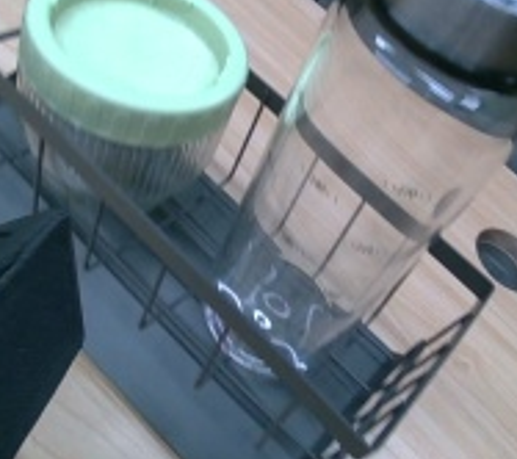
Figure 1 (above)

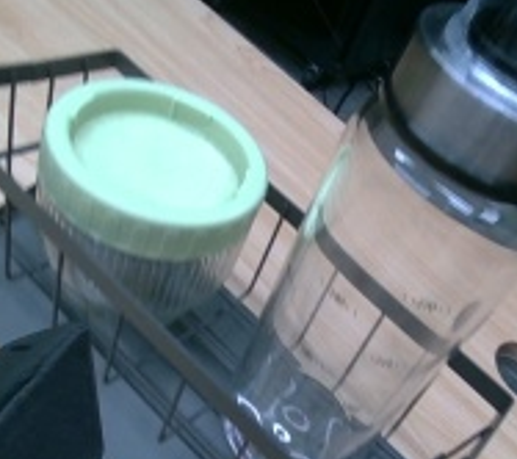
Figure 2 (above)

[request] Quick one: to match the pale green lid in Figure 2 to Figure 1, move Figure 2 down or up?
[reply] up
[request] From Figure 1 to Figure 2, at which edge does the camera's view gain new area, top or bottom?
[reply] top
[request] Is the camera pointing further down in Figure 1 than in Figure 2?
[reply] yes
